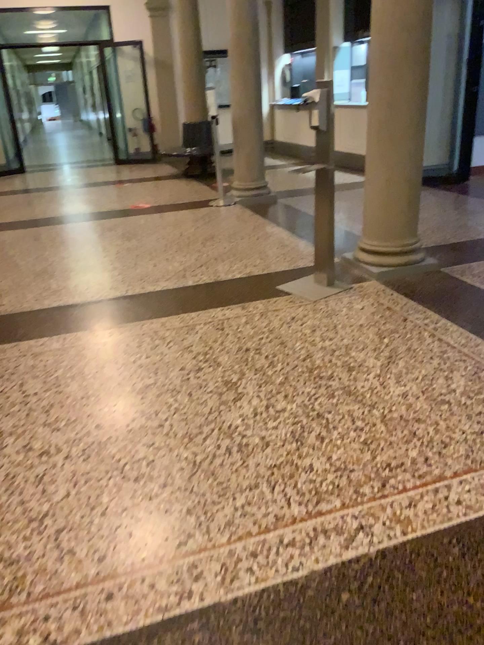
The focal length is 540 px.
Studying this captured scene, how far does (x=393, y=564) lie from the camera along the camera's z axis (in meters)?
1.60

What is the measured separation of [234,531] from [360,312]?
1978 millimetres

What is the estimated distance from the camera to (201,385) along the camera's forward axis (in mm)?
2660

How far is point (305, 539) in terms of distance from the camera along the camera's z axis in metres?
1.70

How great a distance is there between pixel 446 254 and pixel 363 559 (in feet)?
10.3

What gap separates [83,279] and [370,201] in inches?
90.7

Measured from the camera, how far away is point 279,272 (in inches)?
162

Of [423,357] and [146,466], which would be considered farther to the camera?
[423,357]

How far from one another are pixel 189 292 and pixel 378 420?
6.42 feet

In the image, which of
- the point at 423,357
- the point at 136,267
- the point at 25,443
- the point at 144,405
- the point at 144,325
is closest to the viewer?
the point at 25,443

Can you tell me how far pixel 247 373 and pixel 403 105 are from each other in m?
2.15

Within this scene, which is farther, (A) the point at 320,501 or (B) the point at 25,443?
(B) the point at 25,443

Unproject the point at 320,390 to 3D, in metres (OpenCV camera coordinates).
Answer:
(0.38, 0.36, 2.56)

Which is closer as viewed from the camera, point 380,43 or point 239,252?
point 380,43

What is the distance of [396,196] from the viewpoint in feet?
12.4

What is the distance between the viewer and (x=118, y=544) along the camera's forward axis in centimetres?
174

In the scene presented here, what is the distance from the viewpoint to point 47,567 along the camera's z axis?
1.67m

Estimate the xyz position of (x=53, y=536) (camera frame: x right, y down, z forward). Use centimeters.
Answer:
(-62, 74, 178)

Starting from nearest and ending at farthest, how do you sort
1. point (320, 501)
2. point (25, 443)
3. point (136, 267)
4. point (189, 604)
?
1. point (189, 604)
2. point (320, 501)
3. point (25, 443)
4. point (136, 267)

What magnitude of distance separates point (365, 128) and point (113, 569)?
10.5 ft

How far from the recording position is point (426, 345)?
294 centimetres

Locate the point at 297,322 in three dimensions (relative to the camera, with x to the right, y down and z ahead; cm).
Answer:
(35, 4, 332)

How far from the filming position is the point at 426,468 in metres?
1.98
